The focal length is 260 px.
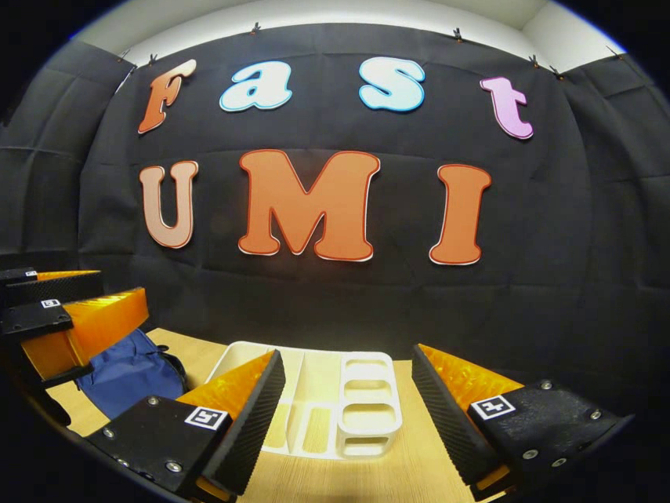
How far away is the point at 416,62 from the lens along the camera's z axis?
0.540m

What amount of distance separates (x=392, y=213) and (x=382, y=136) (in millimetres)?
233

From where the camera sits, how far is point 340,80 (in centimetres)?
57.5

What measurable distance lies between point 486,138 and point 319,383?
85.2 cm

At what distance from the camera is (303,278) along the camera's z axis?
68.8cm

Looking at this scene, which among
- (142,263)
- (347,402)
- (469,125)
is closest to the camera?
(347,402)

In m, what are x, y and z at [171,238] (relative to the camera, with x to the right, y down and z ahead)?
(-0.531, -0.043, 0.697)

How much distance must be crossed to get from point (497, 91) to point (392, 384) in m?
0.964

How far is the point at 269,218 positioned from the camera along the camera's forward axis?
0.654 m

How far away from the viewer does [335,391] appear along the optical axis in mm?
509

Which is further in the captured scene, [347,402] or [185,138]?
[185,138]

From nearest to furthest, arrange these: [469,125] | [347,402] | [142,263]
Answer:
[347,402], [469,125], [142,263]

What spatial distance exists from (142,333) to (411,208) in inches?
34.40

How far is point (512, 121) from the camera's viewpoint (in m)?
0.537

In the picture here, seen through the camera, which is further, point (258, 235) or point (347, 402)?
point (258, 235)

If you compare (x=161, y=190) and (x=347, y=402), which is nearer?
(x=347, y=402)

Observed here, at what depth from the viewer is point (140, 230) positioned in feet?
2.356

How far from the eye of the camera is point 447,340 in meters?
0.691

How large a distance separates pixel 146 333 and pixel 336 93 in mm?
1167

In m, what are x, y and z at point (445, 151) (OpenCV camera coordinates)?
(0.297, -0.301, 0.585)

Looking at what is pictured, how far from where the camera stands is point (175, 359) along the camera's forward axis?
0.503m

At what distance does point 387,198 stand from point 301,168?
24.2cm

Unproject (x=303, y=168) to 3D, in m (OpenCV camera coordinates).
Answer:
(-0.082, -0.245, 0.626)
